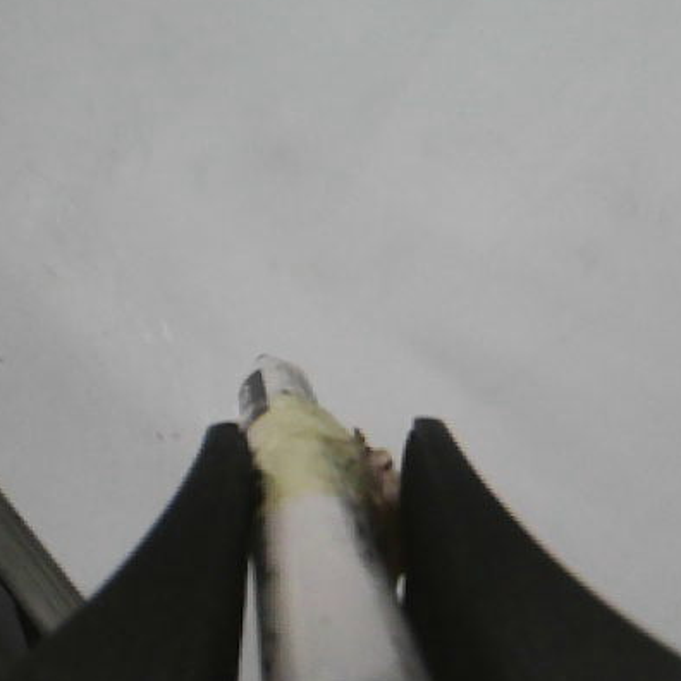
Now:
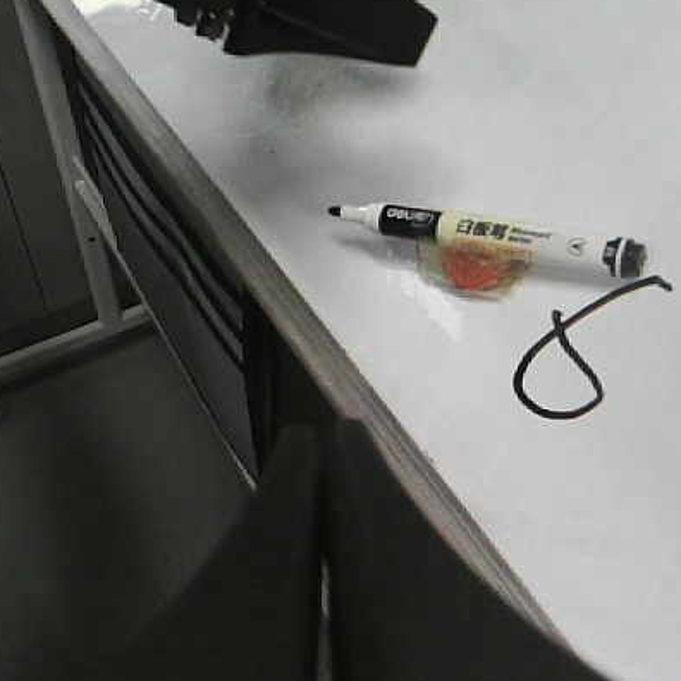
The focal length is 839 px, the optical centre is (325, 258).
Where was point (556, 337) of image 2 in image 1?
hidden
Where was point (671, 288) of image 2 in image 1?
hidden
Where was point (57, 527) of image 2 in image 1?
out of view
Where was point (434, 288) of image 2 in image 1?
hidden
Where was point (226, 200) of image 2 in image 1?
out of view
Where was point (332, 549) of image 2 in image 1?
on the gripper
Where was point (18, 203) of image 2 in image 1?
out of view
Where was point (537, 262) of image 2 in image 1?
hidden
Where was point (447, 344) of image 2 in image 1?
hidden
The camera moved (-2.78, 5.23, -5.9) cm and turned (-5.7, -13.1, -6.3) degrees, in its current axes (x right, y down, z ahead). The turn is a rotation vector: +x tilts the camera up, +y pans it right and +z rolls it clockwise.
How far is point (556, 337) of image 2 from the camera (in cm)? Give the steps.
Same point in image 1: hidden, so can't triangulate
Estimated depth ≈ 33.4 cm
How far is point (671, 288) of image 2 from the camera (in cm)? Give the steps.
Same point in image 1: hidden, so can't triangulate
Estimated depth ≈ 31.5 cm
